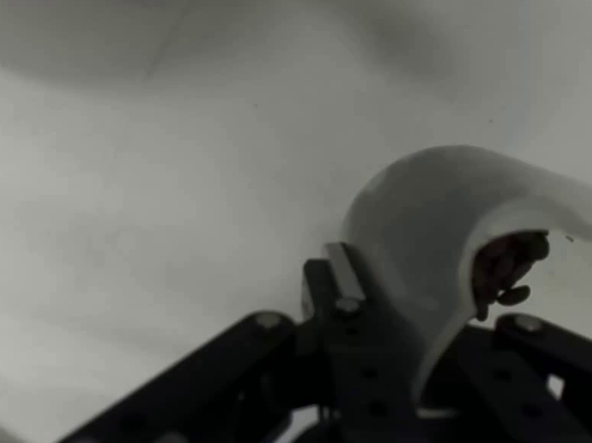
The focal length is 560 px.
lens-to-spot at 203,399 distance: 95 millimeters.
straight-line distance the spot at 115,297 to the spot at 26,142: 72 millimeters.
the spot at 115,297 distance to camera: 228 millimeters.
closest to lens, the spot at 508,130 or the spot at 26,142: The spot at 26,142.
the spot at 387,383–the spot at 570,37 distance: 185 millimeters.
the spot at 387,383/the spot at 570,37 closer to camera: The spot at 387,383.
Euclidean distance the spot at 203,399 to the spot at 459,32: 175 millimeters.
